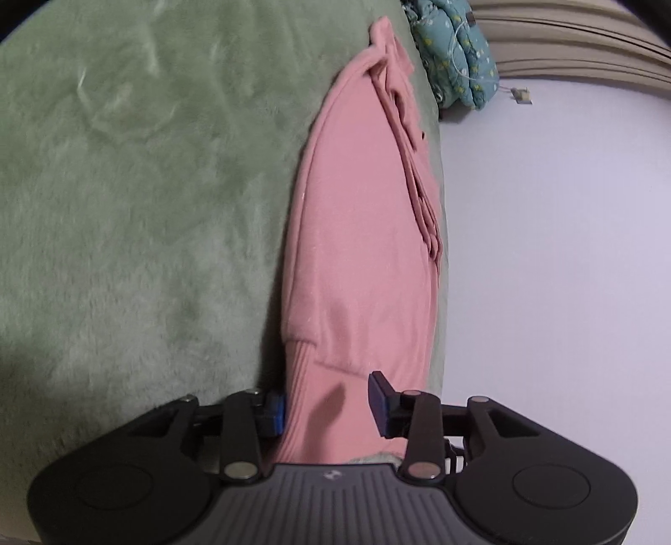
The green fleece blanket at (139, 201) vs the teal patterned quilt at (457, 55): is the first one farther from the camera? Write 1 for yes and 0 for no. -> 0
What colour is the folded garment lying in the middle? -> The folded garment is pink.
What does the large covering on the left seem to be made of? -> It seems to be made of a soft, plush fleece fabric.
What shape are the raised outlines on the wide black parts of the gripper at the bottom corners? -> Rounded ovals
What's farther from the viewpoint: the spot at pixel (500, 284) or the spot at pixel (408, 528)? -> the spot at pixel (500, 284)
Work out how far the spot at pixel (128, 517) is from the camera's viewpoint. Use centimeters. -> 3.9 centimeters
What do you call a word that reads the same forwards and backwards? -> A word that reads the same in both directions is called a palindrome.
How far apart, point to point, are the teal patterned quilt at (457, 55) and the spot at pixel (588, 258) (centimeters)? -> 97.1 centimeters
